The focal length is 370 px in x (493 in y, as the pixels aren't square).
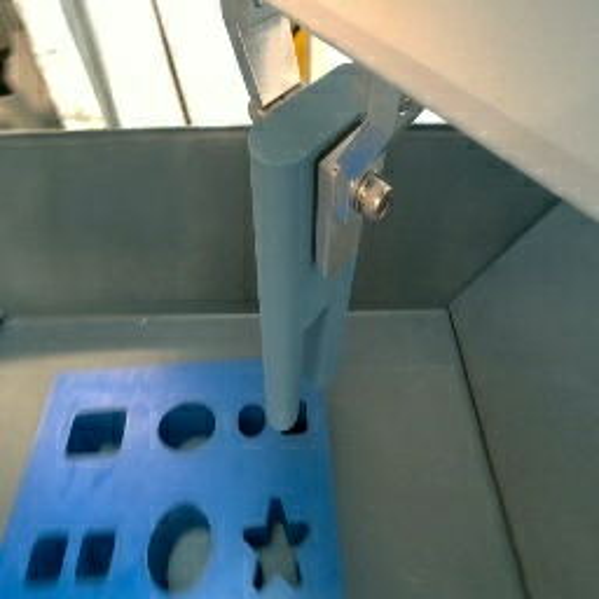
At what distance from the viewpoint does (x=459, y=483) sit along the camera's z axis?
31.2 centimetres

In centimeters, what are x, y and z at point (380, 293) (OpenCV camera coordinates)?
(9.5, -0.5, 39.4)

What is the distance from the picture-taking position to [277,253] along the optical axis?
13.5 centimetres

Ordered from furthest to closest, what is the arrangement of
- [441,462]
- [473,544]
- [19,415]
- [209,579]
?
[19,415]
[441,462]
[473,544]
[209,579]

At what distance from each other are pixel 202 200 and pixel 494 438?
1.017ft

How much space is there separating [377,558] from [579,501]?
0.485 feet

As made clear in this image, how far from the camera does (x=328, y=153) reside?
118 millimetres

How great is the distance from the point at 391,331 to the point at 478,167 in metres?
0.145

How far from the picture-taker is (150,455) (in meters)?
0.275

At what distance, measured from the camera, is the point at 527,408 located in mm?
306

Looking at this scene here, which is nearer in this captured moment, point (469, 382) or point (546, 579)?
point (546, 579)

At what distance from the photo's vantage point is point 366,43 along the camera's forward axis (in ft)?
0.249

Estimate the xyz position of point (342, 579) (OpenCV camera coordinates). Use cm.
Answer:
(3.9, 16.1, 27.8)

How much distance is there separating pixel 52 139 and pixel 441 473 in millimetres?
402

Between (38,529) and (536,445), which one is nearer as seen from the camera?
(38,529)

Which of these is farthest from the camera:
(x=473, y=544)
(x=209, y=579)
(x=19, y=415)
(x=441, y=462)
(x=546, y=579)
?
(x=19, y=415)

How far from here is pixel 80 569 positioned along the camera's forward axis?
241mm

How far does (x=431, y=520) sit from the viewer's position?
298 millimetres

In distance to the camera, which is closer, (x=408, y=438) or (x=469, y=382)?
(x=408, y=438)

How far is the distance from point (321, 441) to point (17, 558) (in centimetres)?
21.4

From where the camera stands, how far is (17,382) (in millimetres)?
361

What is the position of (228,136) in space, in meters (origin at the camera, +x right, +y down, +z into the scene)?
(-0.056, -0.106, 0.317)

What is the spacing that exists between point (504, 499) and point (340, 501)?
0.442ft
